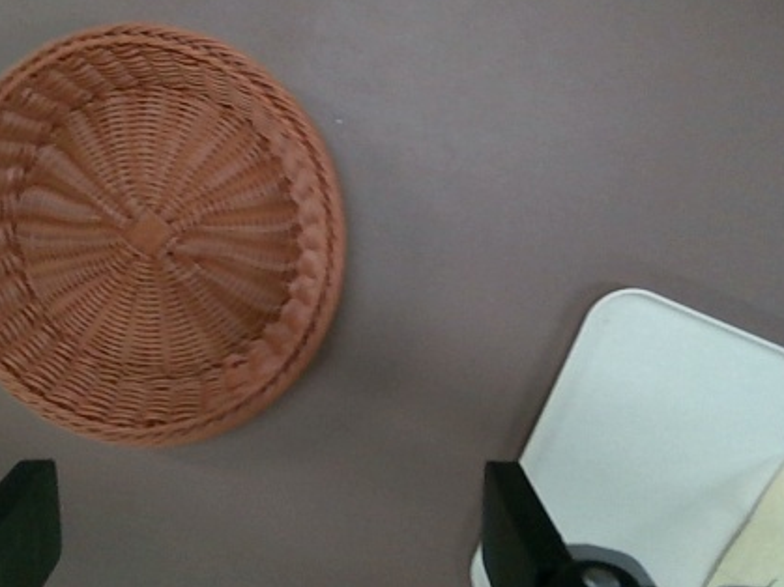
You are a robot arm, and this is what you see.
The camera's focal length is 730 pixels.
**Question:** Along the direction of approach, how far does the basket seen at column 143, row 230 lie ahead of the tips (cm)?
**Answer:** roughly 38.4 centimeters

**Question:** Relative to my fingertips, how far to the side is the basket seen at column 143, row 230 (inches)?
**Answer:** left 4.9 inches

